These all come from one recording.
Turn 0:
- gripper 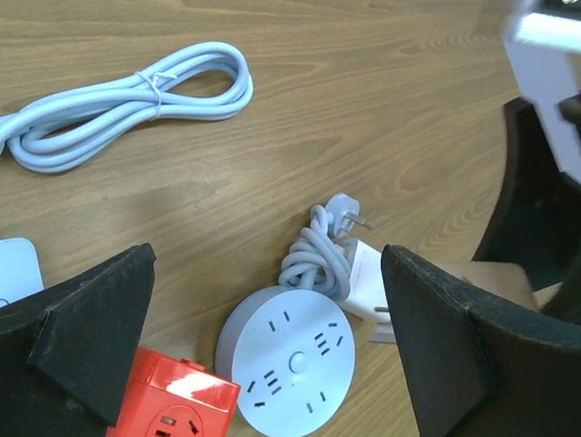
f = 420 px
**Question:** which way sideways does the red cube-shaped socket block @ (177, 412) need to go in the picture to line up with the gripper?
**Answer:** Right.

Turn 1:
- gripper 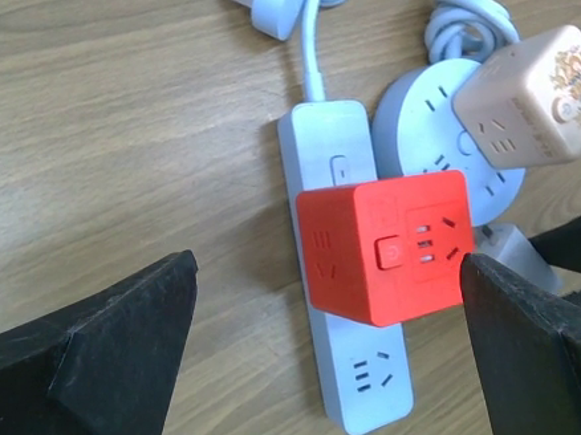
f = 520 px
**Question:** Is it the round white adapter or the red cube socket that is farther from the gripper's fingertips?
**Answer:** The round white adapter.

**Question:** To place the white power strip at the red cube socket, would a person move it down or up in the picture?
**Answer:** Down.

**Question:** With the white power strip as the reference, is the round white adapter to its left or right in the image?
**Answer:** Right.

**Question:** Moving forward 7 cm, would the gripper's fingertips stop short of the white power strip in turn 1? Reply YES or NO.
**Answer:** YES.

